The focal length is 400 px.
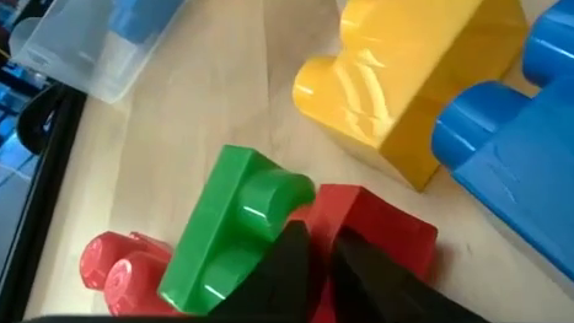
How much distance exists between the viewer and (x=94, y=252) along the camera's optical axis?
0.17 metres

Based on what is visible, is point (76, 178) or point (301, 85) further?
point (76, 178)

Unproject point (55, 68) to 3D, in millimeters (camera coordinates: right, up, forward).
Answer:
(-186, 75, 313)

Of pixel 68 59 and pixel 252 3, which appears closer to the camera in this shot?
pixel 252 3

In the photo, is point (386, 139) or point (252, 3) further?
point (252, 3)

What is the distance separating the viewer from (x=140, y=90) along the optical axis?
0.995ft

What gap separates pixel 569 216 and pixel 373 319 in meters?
0.04

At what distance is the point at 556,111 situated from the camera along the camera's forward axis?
8.6 cm

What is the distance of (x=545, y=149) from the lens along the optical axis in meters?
0.08

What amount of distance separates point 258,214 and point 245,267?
17 mm

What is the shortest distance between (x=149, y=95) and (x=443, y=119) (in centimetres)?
23.6

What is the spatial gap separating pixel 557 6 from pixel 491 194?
0.05 meters

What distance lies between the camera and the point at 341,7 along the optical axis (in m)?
0.20

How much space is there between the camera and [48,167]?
1.148ft

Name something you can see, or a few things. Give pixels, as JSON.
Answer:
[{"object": "red block", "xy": [371, 240]}]

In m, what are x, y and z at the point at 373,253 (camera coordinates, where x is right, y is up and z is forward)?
(0.018, -0.019, 0.084)

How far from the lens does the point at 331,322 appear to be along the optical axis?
3.59 inches

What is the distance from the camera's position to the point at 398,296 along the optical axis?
2.58 inches
